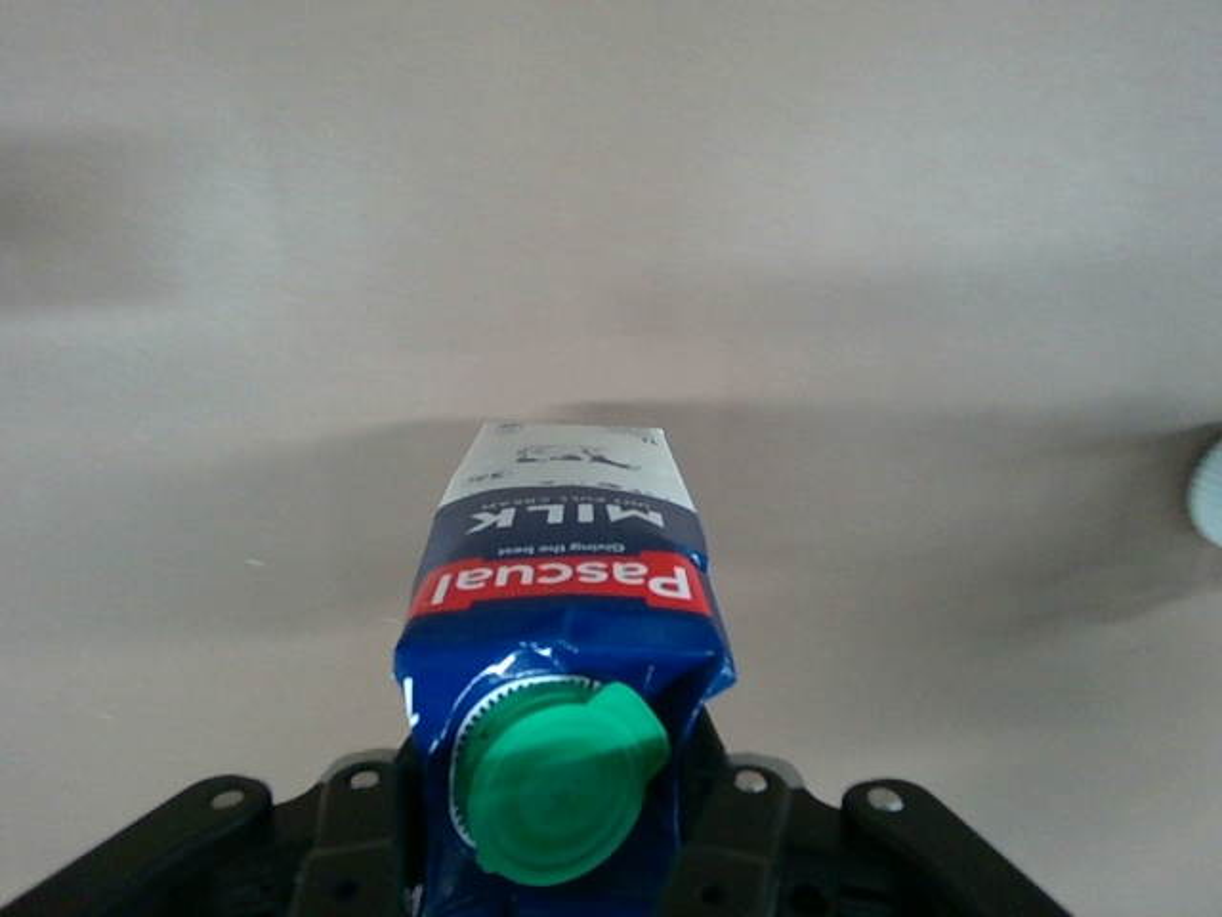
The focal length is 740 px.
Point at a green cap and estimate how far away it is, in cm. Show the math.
Location: (554, 768)
Edges: (562, 682), (562, 881)
Span in pixels = 881 − 682 = 199 px
Physical span ≈ 3.2 cm
Distance from the camera = focal length × physical span / span in pixels = 740 × 3.2 / 199 = 11.9 cm
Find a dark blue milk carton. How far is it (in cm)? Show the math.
Location: (562, 654)
Edges: (396, 670), (732, 670)
Span in pixels = 732 − 396 = 336 px
Physical span ≈ 5.8 cm
Distance from the camera = focal length × physical span / span in pixels = 740 × 5.8 / 336 = 12.8 cm
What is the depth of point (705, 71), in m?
0.341
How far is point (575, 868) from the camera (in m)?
0.119
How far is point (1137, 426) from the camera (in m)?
0.408
